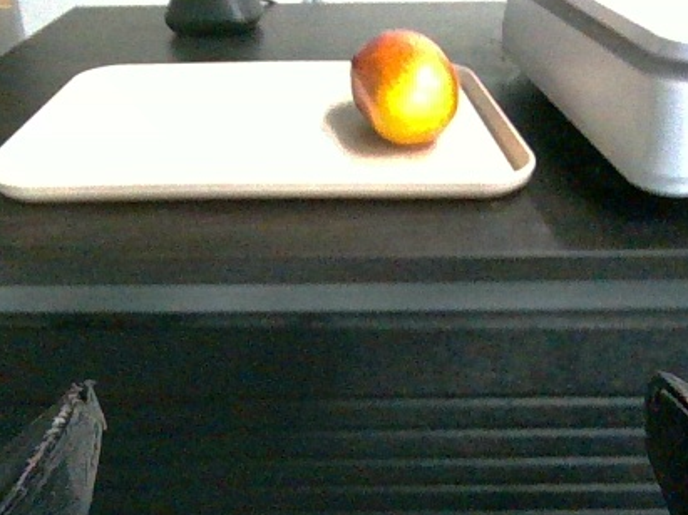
**Question:** How far do you reckon the surface at 402,380 is from the surface at 610,273? A rough figure will do. Write numbers in words.
**Answer:** Eleven centimetres.

**Question:** Looking at this photo, what's the depth of the surface at 595,191? A rough figure will do. Write numbers in words.
**Answer:** Thirty-seven centimetres.

**Question:** What distance separates the surface at 469,239 from the surface at 76,114? A rough figure will do. Write numbers in words.
**Answer:** Thirty centimetres.

**Question:** What's the depth of the surface at 402,380 in this frame? A rough figure will do. Write numbers in words.
**Answer:** Thirty-four centimetres.

